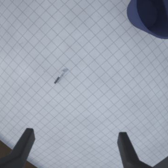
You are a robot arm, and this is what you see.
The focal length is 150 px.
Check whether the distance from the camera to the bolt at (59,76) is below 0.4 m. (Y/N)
Y

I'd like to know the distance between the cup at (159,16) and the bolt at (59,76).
Approximately 207 mm

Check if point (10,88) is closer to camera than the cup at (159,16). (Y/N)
N

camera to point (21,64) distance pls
Approximately 267 mm

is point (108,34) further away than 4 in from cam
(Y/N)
Y

